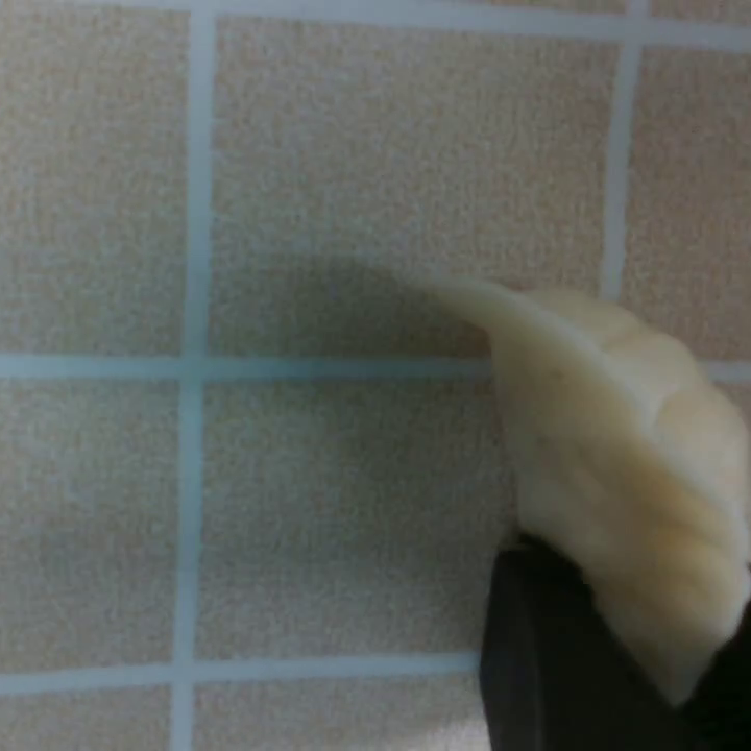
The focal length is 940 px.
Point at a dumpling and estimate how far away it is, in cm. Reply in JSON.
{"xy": [628, 436], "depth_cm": 10.5}
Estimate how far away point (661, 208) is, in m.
0.114
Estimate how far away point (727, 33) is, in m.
0.110
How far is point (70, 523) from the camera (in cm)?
11.3
